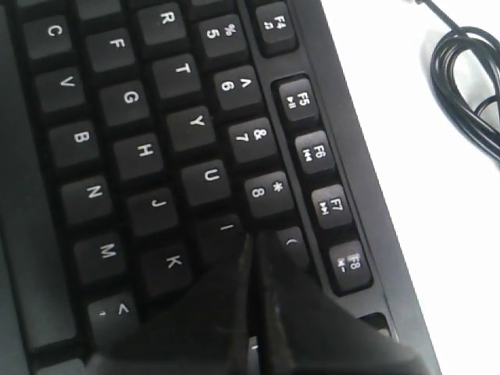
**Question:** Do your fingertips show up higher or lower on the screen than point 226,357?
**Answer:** Higher.

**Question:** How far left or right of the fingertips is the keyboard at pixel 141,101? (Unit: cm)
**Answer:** Left by 3.8 centimeters.

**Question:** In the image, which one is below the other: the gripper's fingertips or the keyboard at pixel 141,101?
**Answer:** The gripper's fingertips.

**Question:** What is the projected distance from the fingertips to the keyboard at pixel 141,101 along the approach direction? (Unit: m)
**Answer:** 0.029 meters.

